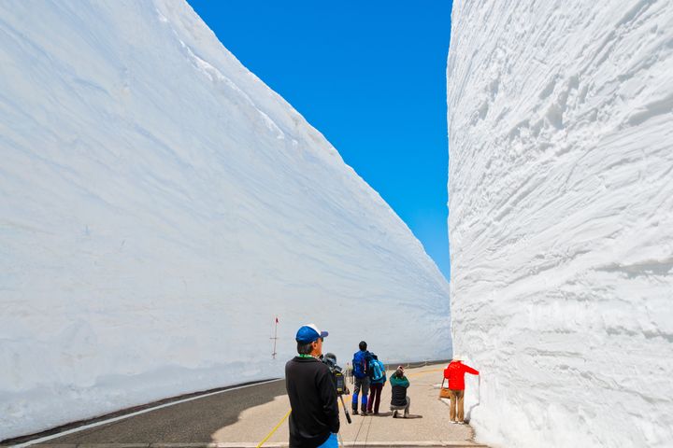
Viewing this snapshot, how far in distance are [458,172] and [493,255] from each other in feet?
11.1

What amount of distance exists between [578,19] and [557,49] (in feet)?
1.59

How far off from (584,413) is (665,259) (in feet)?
5.46

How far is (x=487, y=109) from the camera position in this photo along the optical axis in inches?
313

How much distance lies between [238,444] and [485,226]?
5.06m

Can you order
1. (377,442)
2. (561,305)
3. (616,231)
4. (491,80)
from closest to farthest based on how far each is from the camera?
(616,231) → (561,305) → (377,442) → (491,80)

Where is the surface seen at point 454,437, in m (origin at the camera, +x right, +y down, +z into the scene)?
(1.67, 3.02, 6.55)

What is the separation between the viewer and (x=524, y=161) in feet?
19.6

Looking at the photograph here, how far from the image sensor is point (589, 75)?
436 cm

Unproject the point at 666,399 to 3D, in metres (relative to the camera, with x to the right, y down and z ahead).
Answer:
(2.14, 1.14, 3.00)

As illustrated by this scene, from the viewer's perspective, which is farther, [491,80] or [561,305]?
[491,80]

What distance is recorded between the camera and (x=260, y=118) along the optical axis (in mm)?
24781

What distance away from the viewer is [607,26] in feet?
13.5

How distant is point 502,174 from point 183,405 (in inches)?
291

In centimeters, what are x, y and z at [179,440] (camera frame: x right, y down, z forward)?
(-209, 289, 618)

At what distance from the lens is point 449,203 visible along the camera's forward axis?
11633 mm

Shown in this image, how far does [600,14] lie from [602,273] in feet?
7.81

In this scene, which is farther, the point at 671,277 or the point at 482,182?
the point at 482,182

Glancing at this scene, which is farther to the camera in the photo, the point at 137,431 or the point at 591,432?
the point at 137,431

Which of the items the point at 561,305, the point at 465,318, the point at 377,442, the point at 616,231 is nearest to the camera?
the point at 616,231

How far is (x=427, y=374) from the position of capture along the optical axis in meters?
17.2

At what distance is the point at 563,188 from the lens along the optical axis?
15.7 ft

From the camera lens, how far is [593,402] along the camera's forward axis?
389 centimetres
